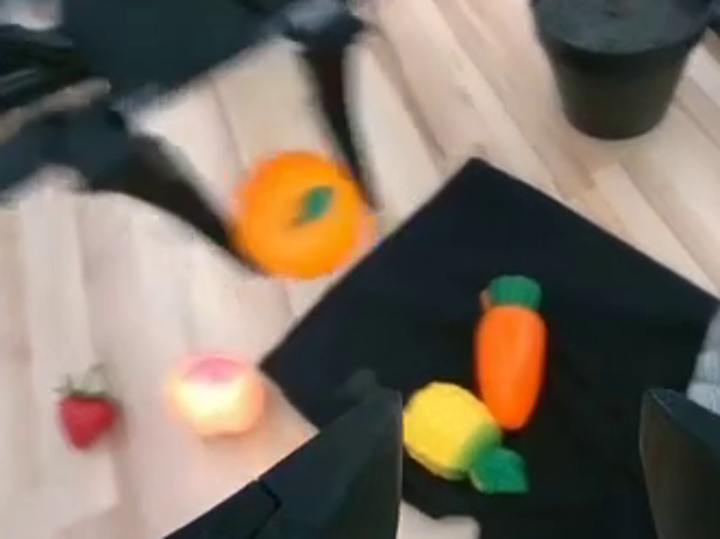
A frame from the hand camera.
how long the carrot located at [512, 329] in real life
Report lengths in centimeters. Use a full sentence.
The longest measurement of the carrot located at [512, 329] is around 9.3 cm.

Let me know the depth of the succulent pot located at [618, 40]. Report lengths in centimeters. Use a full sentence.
In camera coordinates, the succulent pot located at [618, 40] has a depth of 46.5 cm.

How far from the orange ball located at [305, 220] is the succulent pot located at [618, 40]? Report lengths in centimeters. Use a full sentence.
The vector from the succulent pot located at [618, 40] to the orange ball located at [305, 220] has a length of 28.1 cm.

